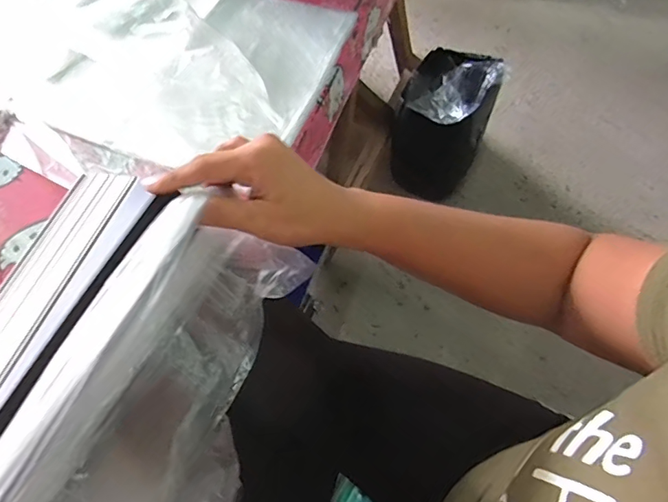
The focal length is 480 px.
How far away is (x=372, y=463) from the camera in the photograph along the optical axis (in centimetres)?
60.4

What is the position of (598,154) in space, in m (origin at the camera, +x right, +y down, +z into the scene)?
(0.839, -0.310, 1.572)

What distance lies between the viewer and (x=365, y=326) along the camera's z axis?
1359mm

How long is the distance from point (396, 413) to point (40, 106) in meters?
0.599

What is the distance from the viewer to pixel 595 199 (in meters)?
1.539

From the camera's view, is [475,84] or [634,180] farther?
[634,180]

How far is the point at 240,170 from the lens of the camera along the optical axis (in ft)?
0.937

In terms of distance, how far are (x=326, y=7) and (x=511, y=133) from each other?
1.098 metres

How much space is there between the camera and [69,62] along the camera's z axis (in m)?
0.596

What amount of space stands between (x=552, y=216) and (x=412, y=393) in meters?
1.141

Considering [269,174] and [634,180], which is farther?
[634,180]

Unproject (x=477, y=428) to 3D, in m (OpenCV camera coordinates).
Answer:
(0.170, 0.211, 0.591)

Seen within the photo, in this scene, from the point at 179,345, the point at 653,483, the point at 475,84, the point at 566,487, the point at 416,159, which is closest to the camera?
the point at 653,483

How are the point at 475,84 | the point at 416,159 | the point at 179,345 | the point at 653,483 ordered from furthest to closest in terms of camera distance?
the point at 416,159 > the point at 475,84 > the point at 179,345 > the point at 653,483

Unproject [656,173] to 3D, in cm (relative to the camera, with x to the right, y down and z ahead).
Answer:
(100.5, -24.4, 155.6)

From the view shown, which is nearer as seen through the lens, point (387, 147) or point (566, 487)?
point (566, 487)

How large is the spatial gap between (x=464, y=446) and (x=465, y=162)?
96.1cm

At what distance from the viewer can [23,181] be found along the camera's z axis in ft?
1.770

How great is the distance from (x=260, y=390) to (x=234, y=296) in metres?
0.332

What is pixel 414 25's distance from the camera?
1878 mm

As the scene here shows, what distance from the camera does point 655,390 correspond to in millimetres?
253

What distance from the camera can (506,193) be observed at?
1.510 metres

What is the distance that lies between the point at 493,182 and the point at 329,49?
993mm
